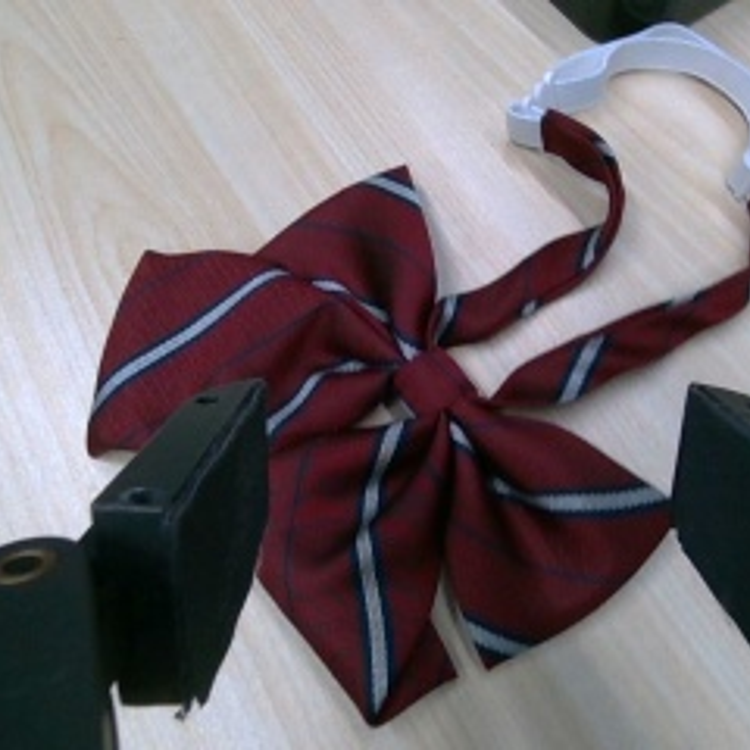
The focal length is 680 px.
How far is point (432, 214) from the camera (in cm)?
19.9
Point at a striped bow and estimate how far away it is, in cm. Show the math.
Pixel: (464, 492)
Edges: (382, 172), (546, 638)
Size in pixels = sqrt((546 - 382)^2 + (638 - 172)^2) = 494 px
True size ≈ 12.9 cm
Depth = focal length * true size / size in pixels = 680 * 12.9 / 494 = 17.8 cm
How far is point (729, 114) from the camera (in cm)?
20.8
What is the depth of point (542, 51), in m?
0.218
